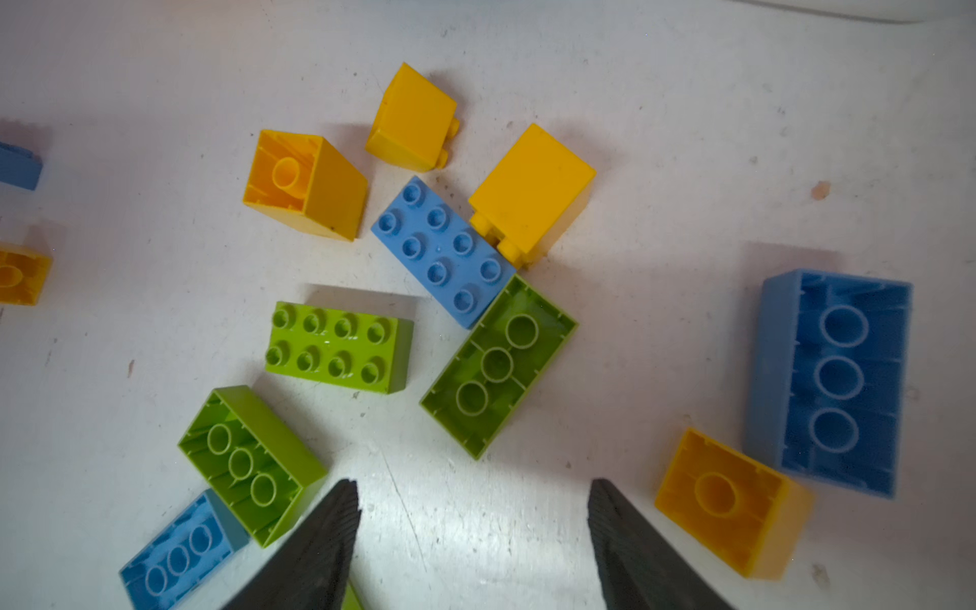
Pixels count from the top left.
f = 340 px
So, are my fingers currently right of the green brick at (523, 329)?
1: Yes
2: No
Answer: 2
Which direction, right or left, would a robot push the blue brick at (831, 335) to get it to the green brick at (523, 329)?
1: left
2: right
Answer: 1
Down or up in the image: which way moves the gripper away from the green brick at (523, 329)?
1: up
2: down
Answer: 2
